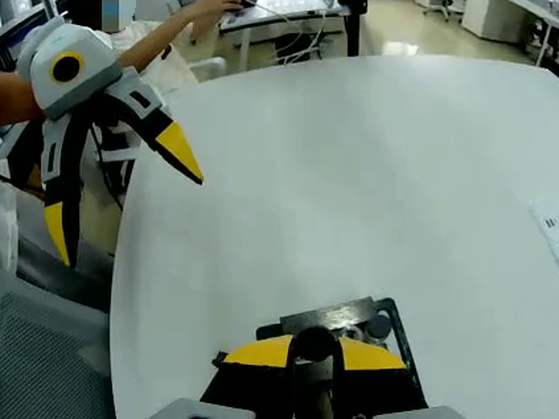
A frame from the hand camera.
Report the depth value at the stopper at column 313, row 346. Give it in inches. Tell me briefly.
The depth is 4.6 inches.
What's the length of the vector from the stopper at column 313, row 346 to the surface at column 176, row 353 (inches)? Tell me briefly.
It's about 8.0 inches.
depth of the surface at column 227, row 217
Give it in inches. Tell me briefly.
Maybe 13.4 inches.
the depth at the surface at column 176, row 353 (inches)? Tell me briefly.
The camera is 9.9 inches from the surface at column 176, row 353.
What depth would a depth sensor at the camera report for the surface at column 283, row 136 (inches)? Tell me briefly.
It's roughly 16.3 inches from the lens.
